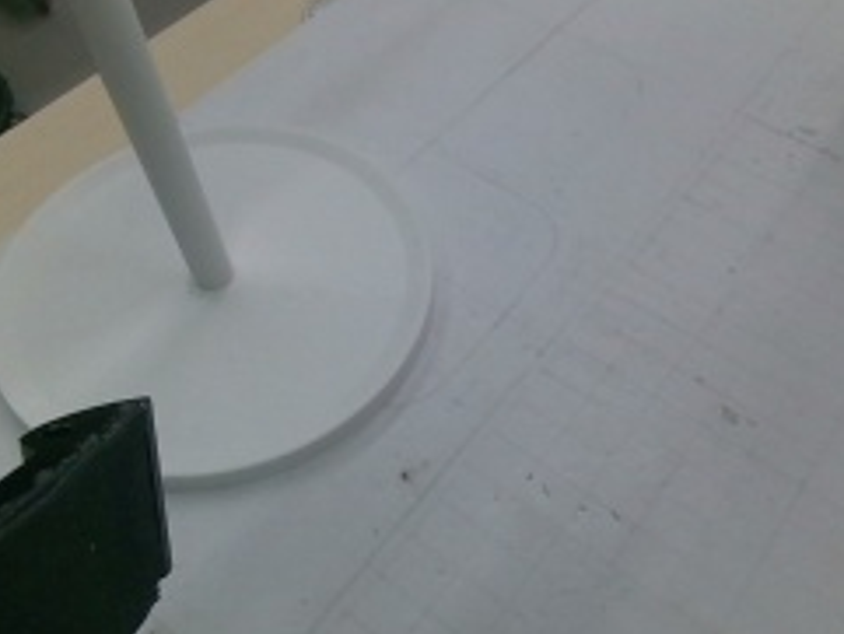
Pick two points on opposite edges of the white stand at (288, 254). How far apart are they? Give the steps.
Real size ≈ 20.2 cm
Endpoints: (42, 204), (429, 284)
Apparent size = √((429 - 42)² + (284 - 204)²) = 395 px
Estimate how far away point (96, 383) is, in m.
0.33
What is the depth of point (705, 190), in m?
0.41
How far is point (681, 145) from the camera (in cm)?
42.5
